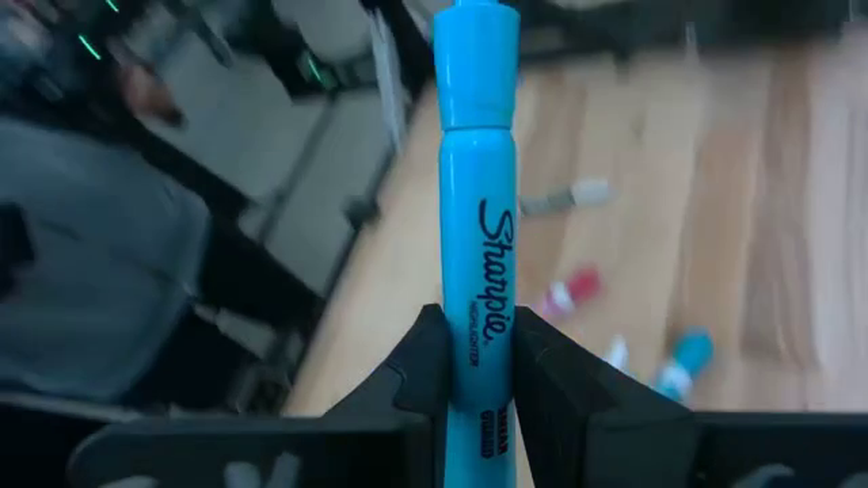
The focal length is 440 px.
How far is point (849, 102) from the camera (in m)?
0.31
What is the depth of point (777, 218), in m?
0.30
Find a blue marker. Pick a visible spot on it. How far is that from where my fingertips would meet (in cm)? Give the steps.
Where the fingertips would meet: at (478, 320), depth ≈ 10.9 cm
Blue marker: at (478, 26), depth ≈ 8.4 cm
Ahead = object depth - fingertip depth = 8.4 - 10.9 = -2.5 cm
Right of the fingertips ≈ -0.2 cm
Down from the fingertips ≈ -6.0 cm
Straight-line distance = √(ahead² + right² + down²) = √((-2.5)² + (-0.2)² + (-6.0)²) = 6.5 cm
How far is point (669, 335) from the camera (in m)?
0.30
